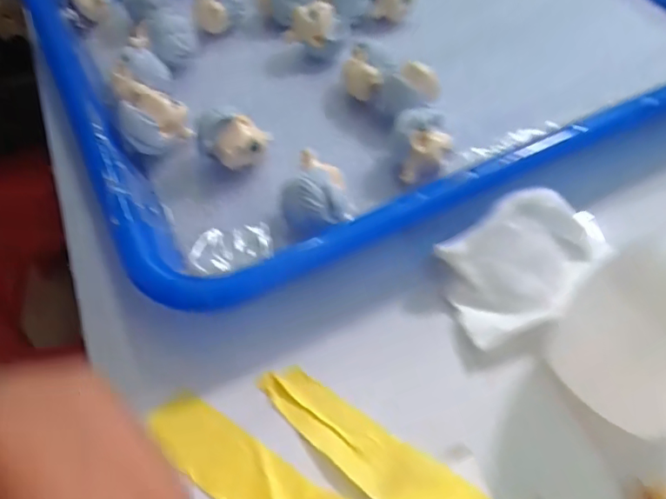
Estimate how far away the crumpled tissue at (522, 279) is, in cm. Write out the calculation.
Opposite edges: (455, 315), (594, 217)
Real span ≈ 6.0 cm
Apparent span = √((594 - 455)² + (315 - 217)²) = 170 px
Focal length ≈ 530 px
Distance from the camera = focal length × real span / apparent span = 530 × 6.0 / 170 = 18.7 cm
